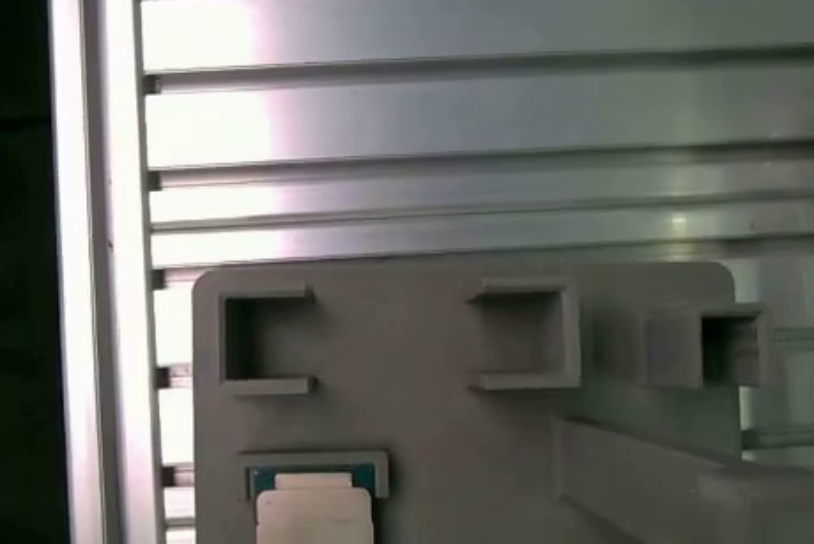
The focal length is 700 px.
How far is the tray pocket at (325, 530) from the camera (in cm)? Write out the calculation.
Actual size ~ 4.5 cm
Edges: (255, 533), (376, 529)
Apparent size = sqrt((376 - 255)**2 + (533 - 529)**2) = 121 px
Depth = focal length * actual size / apparent size = 700 * 4.5 / 121 = 26.0 cm
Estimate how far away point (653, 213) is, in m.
0.289
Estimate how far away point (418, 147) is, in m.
0.287
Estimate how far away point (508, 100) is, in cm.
28.9
